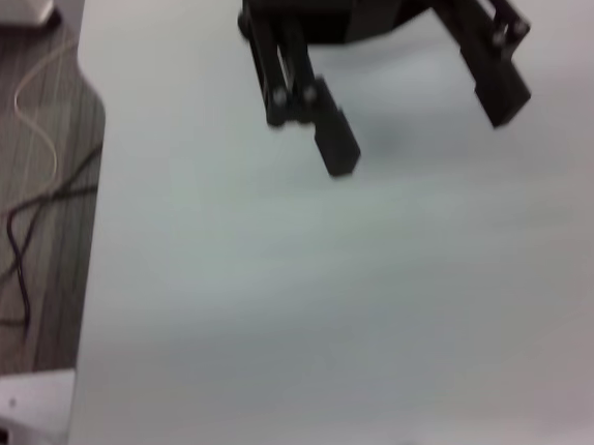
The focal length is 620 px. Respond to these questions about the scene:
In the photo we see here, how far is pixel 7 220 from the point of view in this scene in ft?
3.888

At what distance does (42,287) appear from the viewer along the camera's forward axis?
43.37 inches

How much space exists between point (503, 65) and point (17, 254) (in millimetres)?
1091

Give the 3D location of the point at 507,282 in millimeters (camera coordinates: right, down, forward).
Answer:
(97, 28, 289)

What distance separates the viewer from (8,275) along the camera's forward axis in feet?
3.690

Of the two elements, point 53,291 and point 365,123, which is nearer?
point 365,123

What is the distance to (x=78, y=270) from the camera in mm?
1107

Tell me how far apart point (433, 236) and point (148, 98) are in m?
0.193

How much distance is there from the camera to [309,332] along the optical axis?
0.960ft

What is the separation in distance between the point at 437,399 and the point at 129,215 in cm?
18.7

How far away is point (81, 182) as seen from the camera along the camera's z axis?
1.200 meters

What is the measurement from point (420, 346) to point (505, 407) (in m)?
0.043

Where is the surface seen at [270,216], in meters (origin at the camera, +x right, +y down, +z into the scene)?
(-0.014, -0.003, 0.329)

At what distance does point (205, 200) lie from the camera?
34.1 cm

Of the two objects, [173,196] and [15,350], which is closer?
[173,196]

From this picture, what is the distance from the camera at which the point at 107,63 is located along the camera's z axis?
405mm

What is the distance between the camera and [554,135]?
0.324 metres

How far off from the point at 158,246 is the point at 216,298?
1.81 inches

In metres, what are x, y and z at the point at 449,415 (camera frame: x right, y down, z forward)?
(0.064, 0.081, 0.264)

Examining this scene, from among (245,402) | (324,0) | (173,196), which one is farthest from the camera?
(173,196)

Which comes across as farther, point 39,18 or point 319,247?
point 39,18

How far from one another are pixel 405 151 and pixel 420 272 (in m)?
0.072

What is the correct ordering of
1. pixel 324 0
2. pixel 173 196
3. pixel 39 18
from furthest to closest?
pixel 39 18 > pixel 173 196 > pixel 324 0
